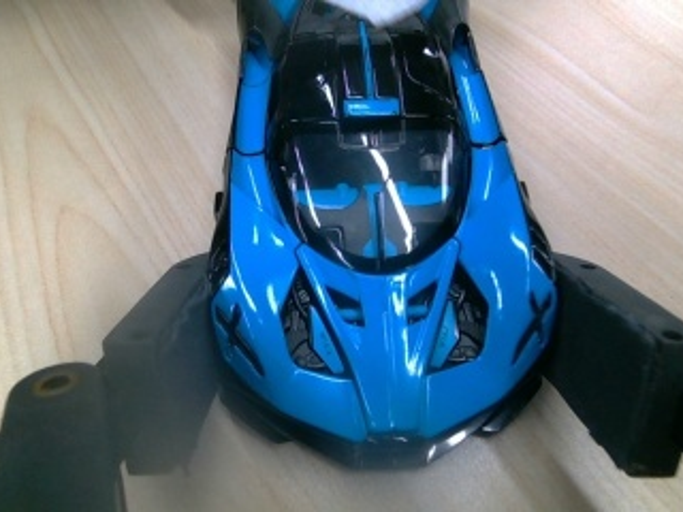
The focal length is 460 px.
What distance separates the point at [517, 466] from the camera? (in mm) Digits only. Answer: 95
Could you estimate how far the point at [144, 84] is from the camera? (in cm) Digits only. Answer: 15.2
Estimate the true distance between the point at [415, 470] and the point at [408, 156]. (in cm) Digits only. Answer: 6.3
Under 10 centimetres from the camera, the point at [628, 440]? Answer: Yes
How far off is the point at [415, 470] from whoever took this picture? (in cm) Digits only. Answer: 9.4
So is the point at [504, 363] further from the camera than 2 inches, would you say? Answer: Yes
